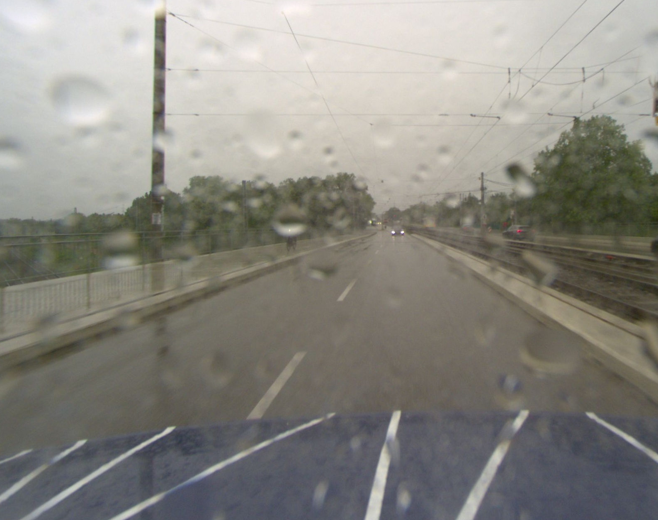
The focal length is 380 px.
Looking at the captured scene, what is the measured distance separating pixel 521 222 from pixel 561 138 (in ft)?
79.1

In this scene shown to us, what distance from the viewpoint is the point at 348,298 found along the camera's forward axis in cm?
847

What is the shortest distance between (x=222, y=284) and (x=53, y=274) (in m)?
4.52

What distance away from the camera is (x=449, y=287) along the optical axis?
30.2ft

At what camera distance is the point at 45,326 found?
276 inches

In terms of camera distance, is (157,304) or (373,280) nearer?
(157,304)

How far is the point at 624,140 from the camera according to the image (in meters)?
38.4

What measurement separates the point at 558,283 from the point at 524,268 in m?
3.23

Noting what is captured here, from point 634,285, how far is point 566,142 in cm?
4293

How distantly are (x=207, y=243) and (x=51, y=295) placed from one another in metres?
9.77

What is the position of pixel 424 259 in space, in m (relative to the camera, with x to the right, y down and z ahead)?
(4.21, 0.01, 15.81)

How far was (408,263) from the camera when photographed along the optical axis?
14994 mm

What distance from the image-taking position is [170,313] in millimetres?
8221

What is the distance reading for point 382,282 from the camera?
34.1 feet

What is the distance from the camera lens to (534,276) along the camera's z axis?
33.0 feet

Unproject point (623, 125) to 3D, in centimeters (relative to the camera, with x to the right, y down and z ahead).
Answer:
(3452, -1555, 3748)

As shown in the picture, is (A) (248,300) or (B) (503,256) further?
(B) (503,256)

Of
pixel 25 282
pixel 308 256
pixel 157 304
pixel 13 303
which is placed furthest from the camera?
pixel 308 256

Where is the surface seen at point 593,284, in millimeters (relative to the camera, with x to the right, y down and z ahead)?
(6588, 657, 8430)

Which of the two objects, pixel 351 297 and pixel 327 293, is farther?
pixel 327 293

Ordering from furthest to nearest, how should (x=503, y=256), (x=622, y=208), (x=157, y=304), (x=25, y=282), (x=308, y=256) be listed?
(x=622, y=208)
(x=308, y=256)
(x=503, y=256)
(x=25, y=282)
(x=157, y=304)

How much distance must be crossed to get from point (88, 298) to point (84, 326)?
263 cm

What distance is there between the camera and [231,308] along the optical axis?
8349 mm
